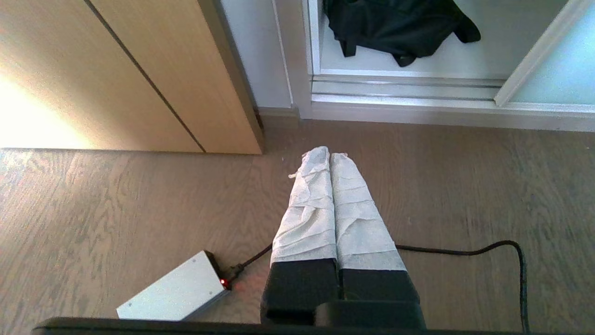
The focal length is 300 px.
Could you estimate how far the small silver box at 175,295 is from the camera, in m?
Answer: 0.631m
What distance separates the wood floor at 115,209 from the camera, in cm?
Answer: 78.5cm
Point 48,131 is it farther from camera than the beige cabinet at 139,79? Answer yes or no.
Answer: yes
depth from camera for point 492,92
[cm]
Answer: 76.3cm
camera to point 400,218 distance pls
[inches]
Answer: 28.5in
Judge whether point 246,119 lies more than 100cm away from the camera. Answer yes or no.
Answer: no
